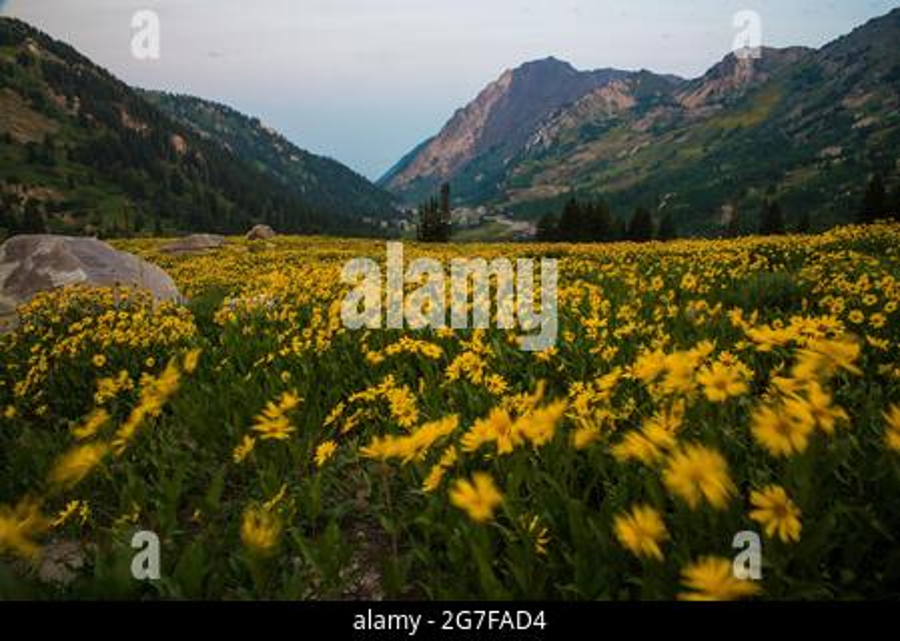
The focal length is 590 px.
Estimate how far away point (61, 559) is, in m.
3.828
